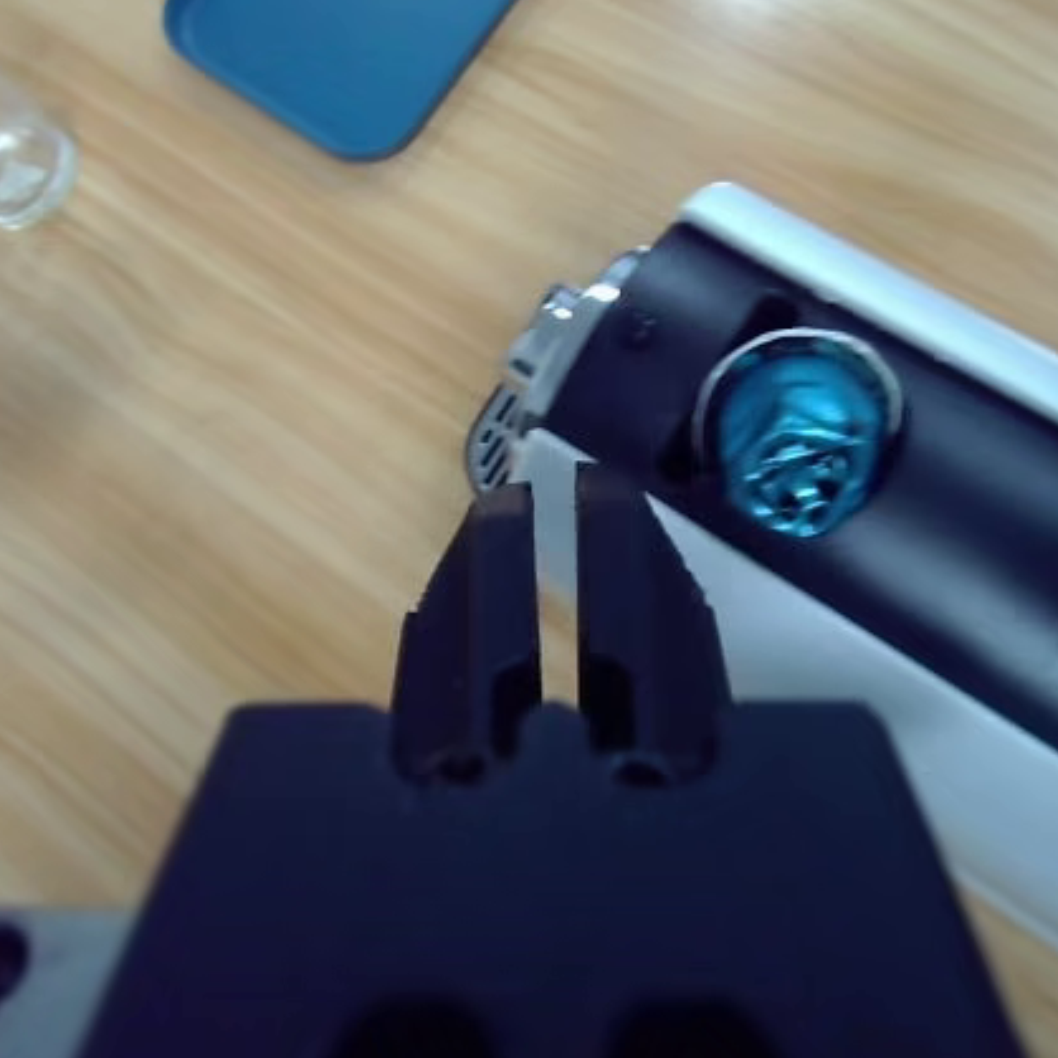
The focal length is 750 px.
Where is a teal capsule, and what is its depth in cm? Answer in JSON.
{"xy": [803, 434], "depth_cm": 12.8}
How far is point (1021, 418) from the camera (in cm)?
13.6
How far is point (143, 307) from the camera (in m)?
0.402
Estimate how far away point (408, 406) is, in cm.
37.8
